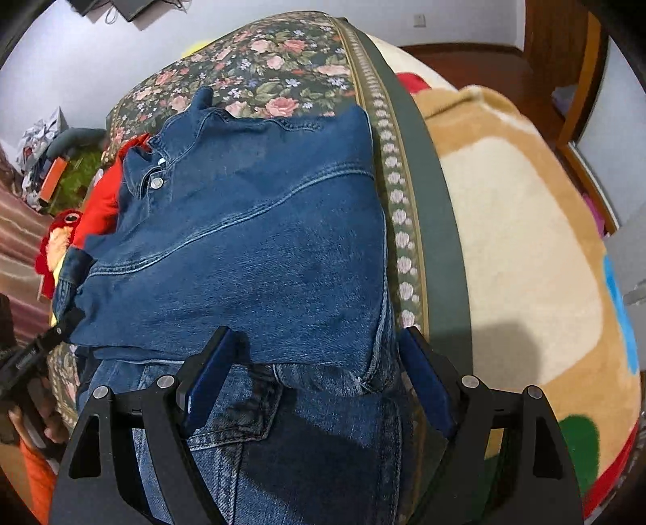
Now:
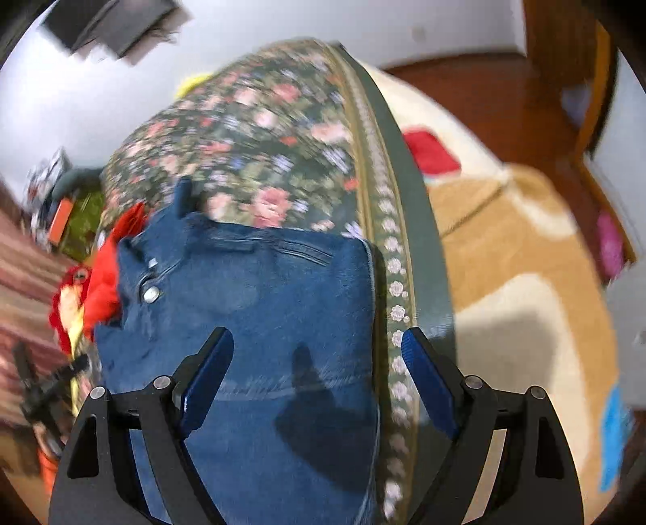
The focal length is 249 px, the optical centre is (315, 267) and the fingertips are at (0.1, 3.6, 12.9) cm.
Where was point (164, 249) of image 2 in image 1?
[176, 143]
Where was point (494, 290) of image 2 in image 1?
[469, 144]
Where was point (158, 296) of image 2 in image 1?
[162, 184]
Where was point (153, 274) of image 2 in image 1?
[160, 167]
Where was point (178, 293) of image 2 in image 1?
[184, 175]
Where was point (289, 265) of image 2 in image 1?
[297, 136]
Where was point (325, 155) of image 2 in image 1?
[328, 81]
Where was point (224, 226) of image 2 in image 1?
[239, 119]
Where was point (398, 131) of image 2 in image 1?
[391, 71]
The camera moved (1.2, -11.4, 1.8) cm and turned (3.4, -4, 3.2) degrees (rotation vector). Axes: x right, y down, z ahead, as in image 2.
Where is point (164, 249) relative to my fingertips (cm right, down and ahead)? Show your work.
Same point in image 1: (176, 143)
Lens distortion: too large to triangulate
Depth by eye ≈ 26.0 cm
Right of the camera ≈ -18.3 cm
Down from the camera ≈ -2.2 cm
From the fingertips = (right, down, depth) - fingertips = (-18.3, -2.2, 26.0) - (0.1, 3.6, 12.9) = (-18.4, -5.8, 13.1) cm
Between the fingers? no
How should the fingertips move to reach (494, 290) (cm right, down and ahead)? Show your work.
Same point in image 1: (469, 144)
Lens distortion: too large to triangulate
Depth by eye ≈ 13.5 cm
Right of the camera ≈ 12.0 cm
Down from the camera ≈ 1.5 cm
From the fingertips = (right, down, depth) - fingertips = (12.0, 1.5, 13.5) - (0.1, 3.6, 12.9) = (11.9, -2.1, 0.6) cm
Between the fingers? no
